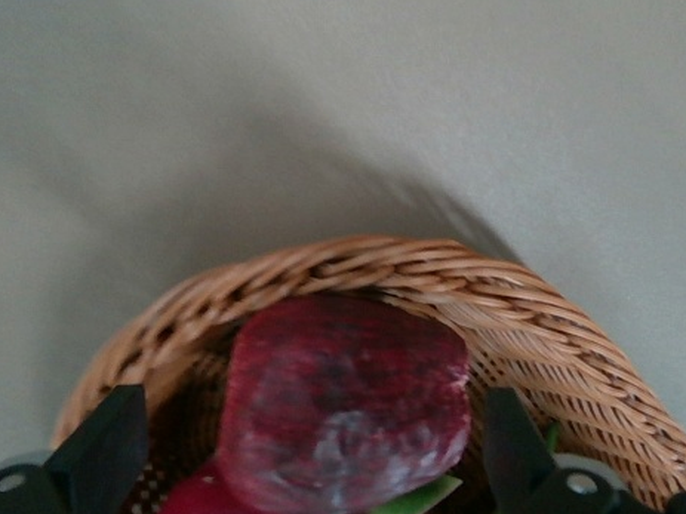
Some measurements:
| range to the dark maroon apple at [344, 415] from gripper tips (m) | 0.009 |
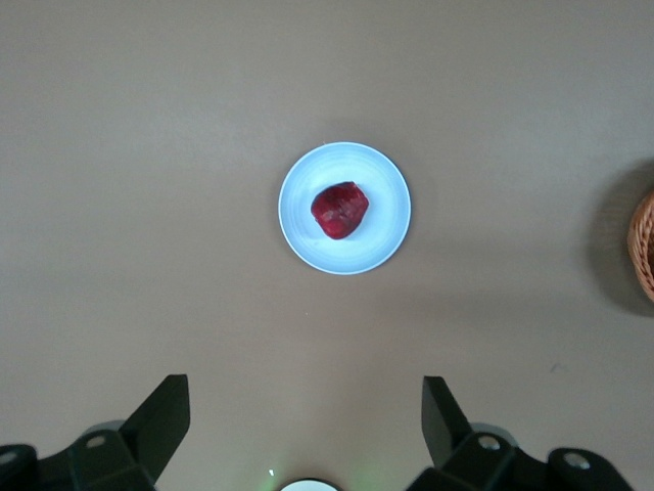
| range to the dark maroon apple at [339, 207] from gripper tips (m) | 0.405 |
